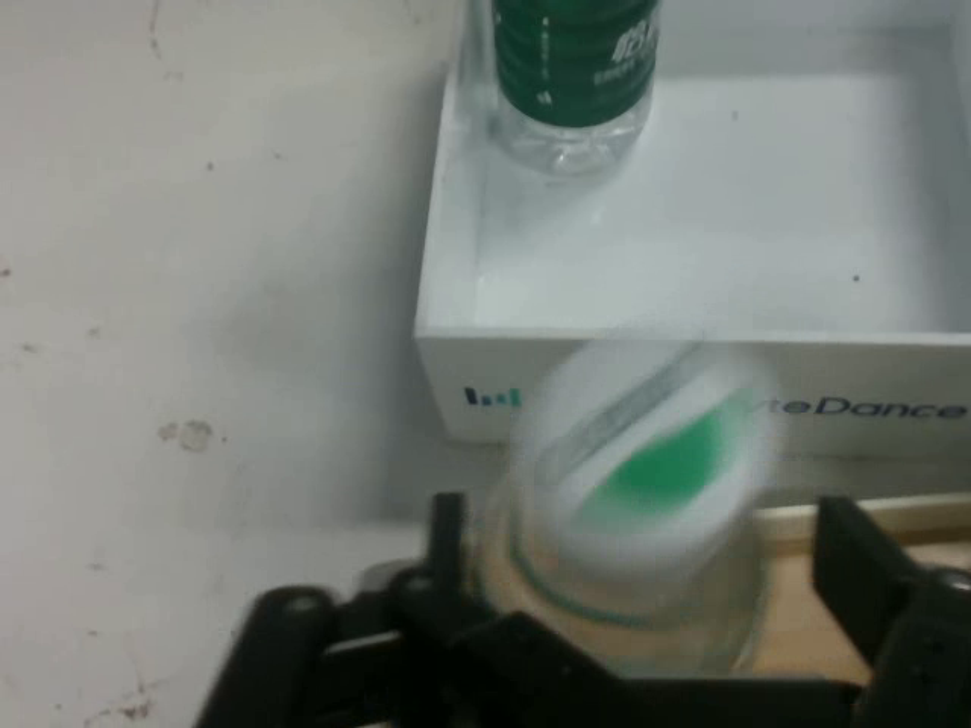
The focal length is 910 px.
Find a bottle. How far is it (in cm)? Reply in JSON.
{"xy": [574, 59], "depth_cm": 31.5}
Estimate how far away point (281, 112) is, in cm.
41.1
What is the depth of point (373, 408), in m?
0.341
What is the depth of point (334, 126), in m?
0.405
